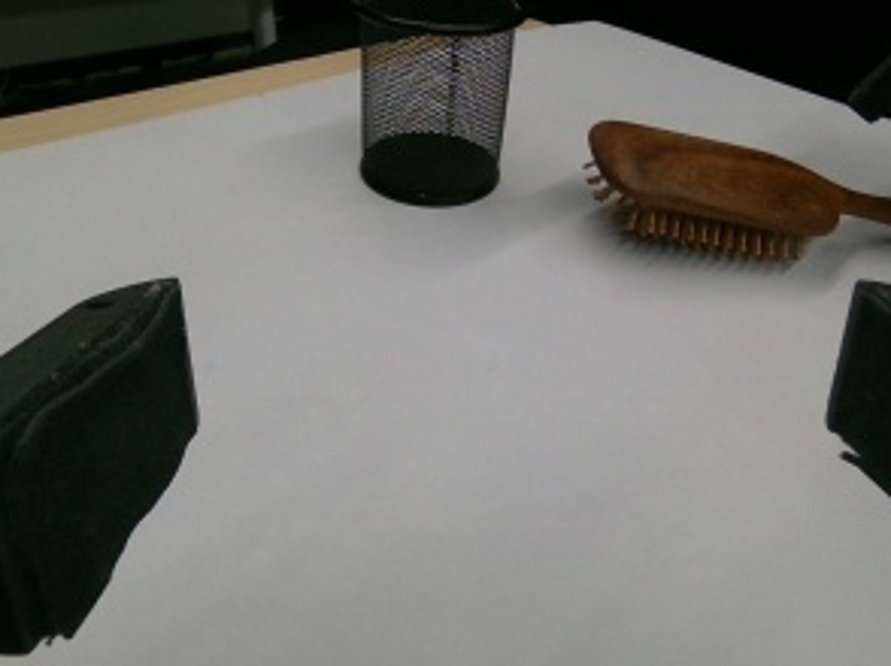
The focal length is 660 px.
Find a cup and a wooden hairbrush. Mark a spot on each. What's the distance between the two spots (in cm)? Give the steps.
Cup: at (462, 28), depth ≈ 30.7 cm
Wooden hairbrush: at (713, 195), depth ≈ 31.8 cm
Offset in the image plane ≈ 14.4 cm
Depth offset = 31.8 − 30.7 = 1.1 cm
Straight-line distance = √(offset in the image plane² + depth offset²) = √(14.4² + 1.1²) = 14.4 cm
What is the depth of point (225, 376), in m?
0.255
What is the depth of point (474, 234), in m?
0.349
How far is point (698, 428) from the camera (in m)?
0.255
